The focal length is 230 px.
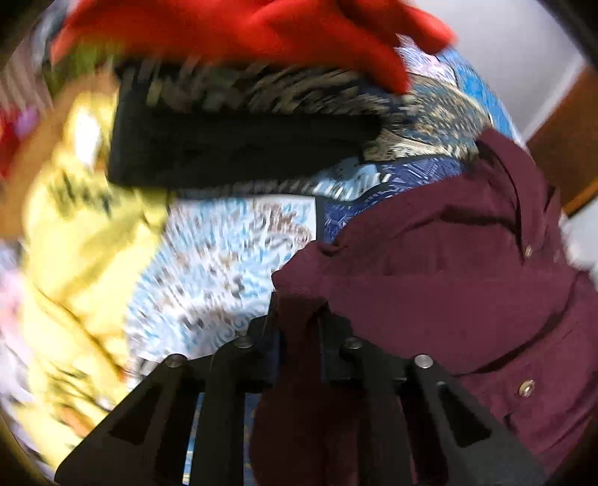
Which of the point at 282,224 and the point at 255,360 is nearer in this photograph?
the point at 255,360

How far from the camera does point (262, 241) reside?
0.16 m

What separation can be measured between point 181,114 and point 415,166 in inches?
7.60

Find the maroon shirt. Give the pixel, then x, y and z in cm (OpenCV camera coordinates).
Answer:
[448,284], at (8.8, 2.6, 11.4)

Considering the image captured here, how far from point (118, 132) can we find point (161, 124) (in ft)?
0.13

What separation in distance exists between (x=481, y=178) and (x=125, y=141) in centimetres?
29.4

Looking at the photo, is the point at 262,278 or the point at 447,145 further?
the point at 447,145

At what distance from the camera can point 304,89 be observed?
12.2cm

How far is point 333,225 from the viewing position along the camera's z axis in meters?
0.18

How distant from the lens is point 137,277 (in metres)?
0.13

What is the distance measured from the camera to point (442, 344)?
0.309 feet

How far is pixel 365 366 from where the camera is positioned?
2.50 inches

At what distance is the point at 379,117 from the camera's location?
149 mm

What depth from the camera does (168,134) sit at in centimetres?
12.7

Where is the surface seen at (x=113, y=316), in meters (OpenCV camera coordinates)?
(-0.132, 0.053, 0.115)

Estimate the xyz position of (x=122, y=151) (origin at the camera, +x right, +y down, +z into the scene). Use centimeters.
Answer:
(-13.3, -6.6, 12.4)

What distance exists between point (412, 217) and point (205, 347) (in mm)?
155

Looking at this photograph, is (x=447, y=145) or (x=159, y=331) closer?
(x=159, y=331)
